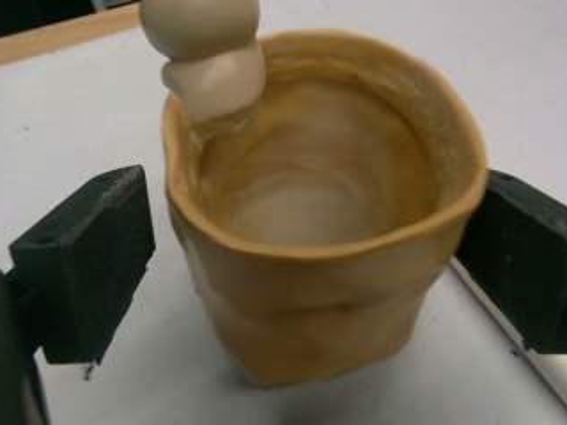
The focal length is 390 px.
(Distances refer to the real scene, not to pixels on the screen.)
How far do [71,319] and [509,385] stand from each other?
126 mm

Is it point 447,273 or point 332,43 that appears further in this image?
point 447,273

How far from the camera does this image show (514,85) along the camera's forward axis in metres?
0.23

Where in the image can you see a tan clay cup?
(321, 231)

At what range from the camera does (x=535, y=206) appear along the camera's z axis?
78 millimetres

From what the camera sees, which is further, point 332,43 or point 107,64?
point 107,64

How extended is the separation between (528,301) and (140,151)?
0.18m

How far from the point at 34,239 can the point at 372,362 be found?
0.10m

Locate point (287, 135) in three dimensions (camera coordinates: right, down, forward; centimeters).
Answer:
(0.1, -2.4, 11.8)

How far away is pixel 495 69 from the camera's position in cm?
24.0

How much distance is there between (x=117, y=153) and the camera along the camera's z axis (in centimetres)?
19.8

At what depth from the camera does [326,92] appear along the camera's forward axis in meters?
0.10

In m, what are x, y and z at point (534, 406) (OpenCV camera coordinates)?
(0.076, 0.059, 0.117)

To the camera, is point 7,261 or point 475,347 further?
point 7,261

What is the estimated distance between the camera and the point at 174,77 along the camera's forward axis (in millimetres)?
81

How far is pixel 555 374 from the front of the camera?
12.1cm

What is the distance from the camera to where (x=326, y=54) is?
0.10 metres

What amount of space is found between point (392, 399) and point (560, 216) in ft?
0.25
